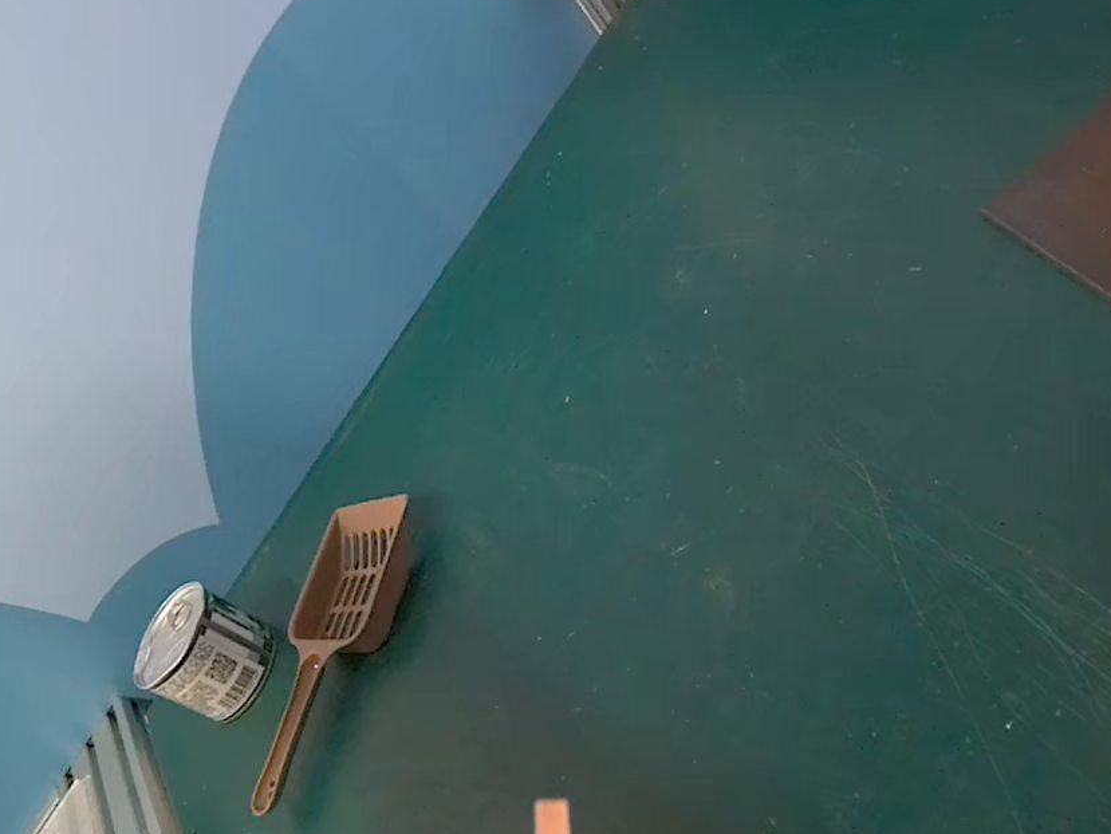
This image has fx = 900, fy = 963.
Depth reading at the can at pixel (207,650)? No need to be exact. approximately 24 in
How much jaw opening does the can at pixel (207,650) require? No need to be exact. approximately 4 in
